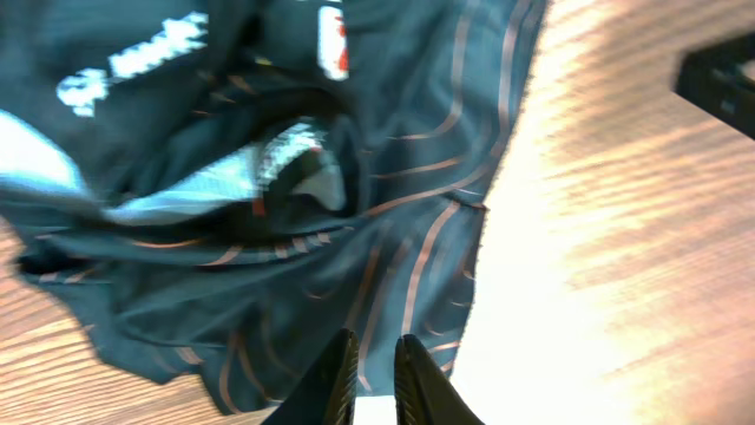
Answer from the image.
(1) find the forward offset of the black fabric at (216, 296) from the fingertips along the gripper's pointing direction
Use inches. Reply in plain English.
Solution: Along where the gripper points, the separation between its tips and the black fabric at (216, 296) is 3.4 in.
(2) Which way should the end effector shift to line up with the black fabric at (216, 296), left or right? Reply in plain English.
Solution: Relative to the gripper, the black fabric at (216, 296) is on the left.
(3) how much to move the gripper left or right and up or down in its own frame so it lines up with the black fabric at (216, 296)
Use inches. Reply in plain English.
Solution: To center the black fabric at (216, 296) on the tool axis, the gripper moves 3.3 in to the left and 2.1 in down.
